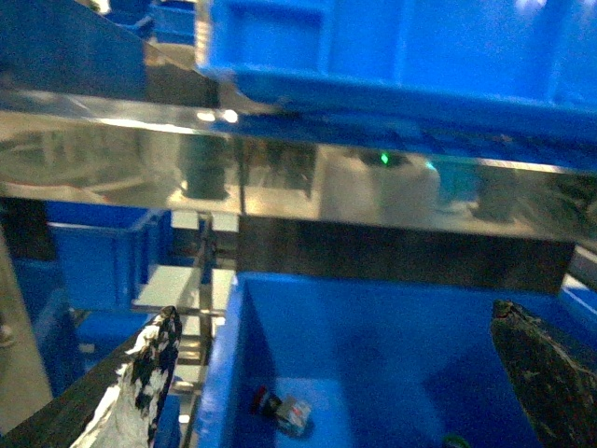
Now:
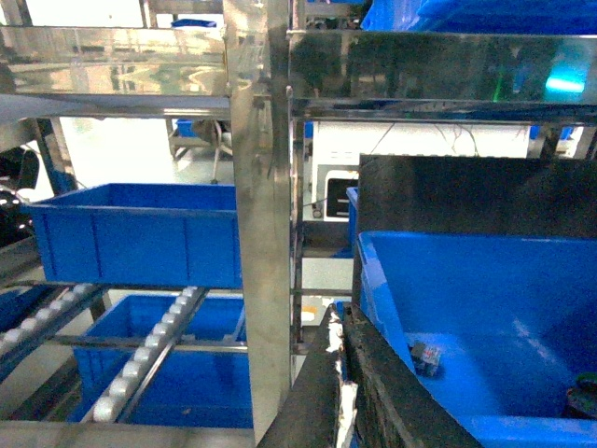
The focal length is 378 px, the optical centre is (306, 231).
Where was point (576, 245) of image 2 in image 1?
[459, 295]
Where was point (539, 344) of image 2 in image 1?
[419, 394]
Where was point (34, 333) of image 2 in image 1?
out of view
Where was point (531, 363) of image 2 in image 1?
[405, 417]
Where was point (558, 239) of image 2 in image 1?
[442, 289]
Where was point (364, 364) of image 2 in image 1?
on the gripper
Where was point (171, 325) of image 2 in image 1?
hidden
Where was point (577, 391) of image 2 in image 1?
out of view
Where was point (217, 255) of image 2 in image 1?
[91, 273]
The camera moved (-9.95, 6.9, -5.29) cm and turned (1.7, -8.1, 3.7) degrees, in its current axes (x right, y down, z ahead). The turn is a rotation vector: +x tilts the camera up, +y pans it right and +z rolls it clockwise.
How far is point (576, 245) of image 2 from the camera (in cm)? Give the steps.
In image 1: (459, 295)
Lens distortion: small
Corrected for the turn = (459, 295) rotated by (-1.7, 8.1, -3.7) degrees = (531, 299)
Parallax in y = 299 − 245 = 54 px
Pixels from centre = 299 − 231 = 68 px
Depth = (focal length × move down − pixels from centre × move ahead) / parallax = (378 × 6.9 − 68 × (-5.29)) / 54 = (2608.2 − (-359.72)) / 54 = 2967.92 / 54 = 55.0 cm
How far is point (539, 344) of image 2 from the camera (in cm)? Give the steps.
In image 1: (419, 394)
Lens distortion: small
Corrected for the turn = (419, 394) rotated by (-1.7, 8.1, -3.7) degrees = (494, 407)
Parallax in y = 407 − 344 = 63 px
Pixels from centre = 407 − 231 = 176 px
Depth = (focal length × move down − pixels from centre × move ahead) / parallax = (378 × 6.9 − 176 × (-5.29)) / 63 = (2608.2 − (-931.04)) / 63 = 3539.24 / 63 = 56.2 cm
